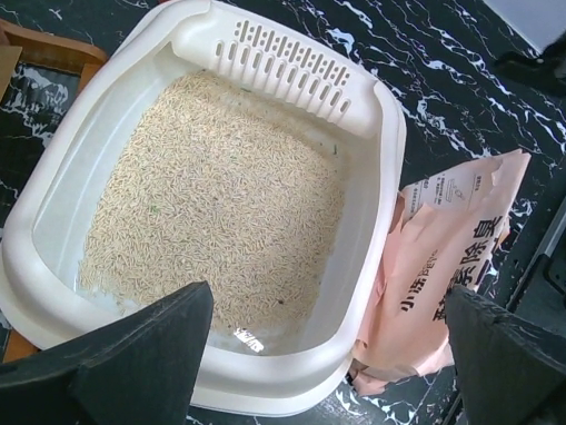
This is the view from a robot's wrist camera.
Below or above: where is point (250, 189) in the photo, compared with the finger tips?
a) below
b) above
b) above
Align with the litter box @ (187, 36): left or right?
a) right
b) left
b) left
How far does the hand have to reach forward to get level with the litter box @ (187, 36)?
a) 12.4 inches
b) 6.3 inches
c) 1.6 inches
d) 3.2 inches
a) 12.4 inches
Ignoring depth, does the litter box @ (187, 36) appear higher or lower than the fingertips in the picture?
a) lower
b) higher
b) higher
